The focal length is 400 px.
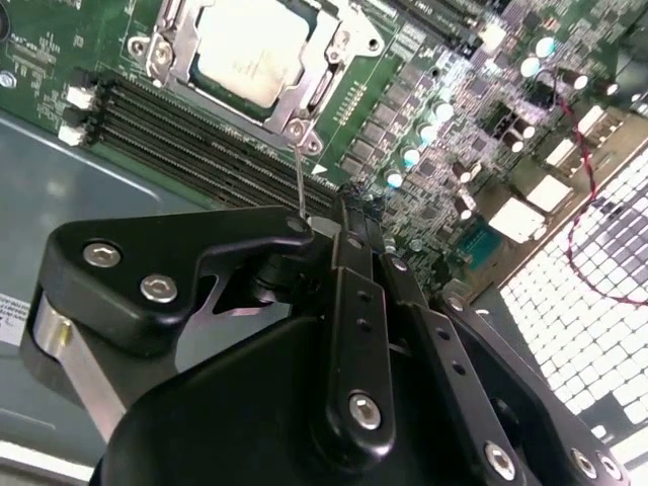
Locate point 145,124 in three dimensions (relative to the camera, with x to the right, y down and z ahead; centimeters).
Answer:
(-8.9, -5.9, 20.2)

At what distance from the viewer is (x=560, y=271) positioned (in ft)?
0.587

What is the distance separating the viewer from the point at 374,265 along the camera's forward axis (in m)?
0.123

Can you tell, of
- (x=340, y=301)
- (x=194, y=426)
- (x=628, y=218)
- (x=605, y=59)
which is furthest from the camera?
(x=605, y=59)

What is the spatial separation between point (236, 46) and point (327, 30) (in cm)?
4.1

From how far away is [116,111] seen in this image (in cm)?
19.8

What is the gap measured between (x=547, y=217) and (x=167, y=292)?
185 mm

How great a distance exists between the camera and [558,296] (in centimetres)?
17.3

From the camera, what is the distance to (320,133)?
205mm

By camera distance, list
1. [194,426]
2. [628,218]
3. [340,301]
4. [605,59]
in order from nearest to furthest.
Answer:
[194,426]
[340,301]
[628,218]
[605,59]

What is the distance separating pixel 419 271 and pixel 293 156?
10.5 centimetres

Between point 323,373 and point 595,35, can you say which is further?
point 595,35

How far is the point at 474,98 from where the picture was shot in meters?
0.194

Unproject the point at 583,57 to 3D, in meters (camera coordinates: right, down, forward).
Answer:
(0.120, -0.084, 0.182)

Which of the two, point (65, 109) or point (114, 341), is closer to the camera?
point (114, 341)

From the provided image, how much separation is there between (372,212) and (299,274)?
0.179 ft

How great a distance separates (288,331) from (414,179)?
155 millimetres

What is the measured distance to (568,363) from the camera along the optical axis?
0.155m

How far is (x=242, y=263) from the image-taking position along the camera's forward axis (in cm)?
9.9

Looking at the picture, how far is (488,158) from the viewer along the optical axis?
209 mm

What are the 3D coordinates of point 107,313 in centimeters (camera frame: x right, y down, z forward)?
(-3.6, 1.2, 6.7)

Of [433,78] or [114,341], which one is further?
[433,78]
